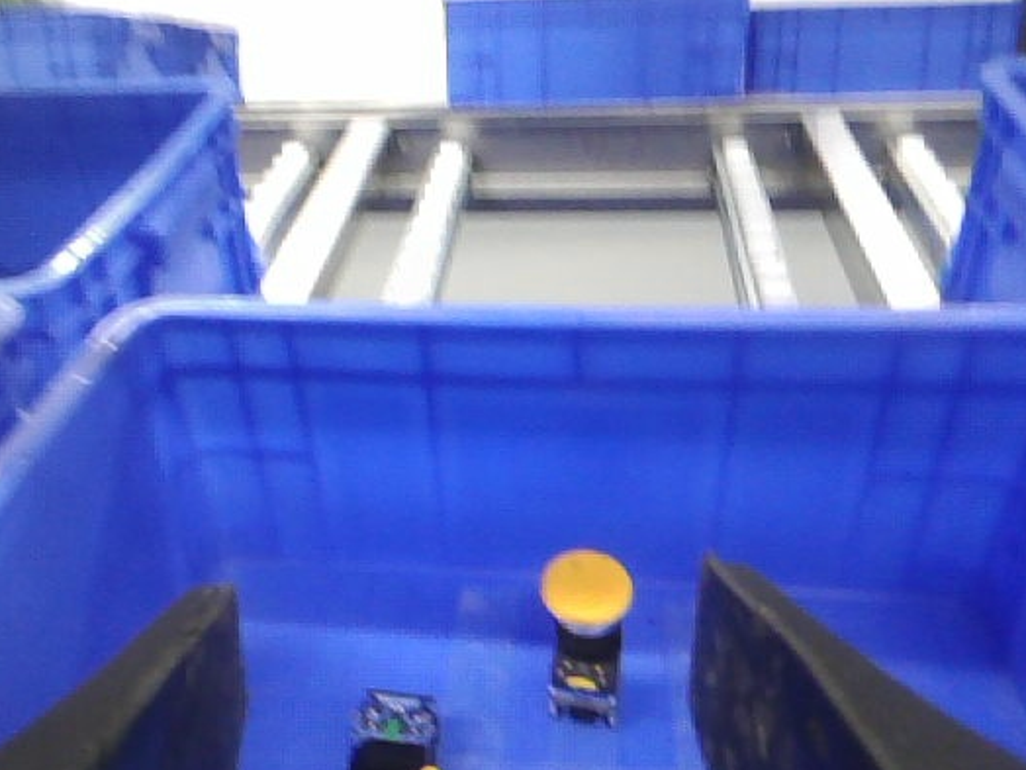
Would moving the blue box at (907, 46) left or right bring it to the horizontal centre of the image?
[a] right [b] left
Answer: [b] left
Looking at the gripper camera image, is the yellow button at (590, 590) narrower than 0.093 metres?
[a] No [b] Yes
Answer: [b] Yes
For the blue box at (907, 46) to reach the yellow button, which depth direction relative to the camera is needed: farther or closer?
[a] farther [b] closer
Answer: [b] closer
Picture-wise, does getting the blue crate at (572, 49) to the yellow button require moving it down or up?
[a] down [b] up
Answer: [a] down
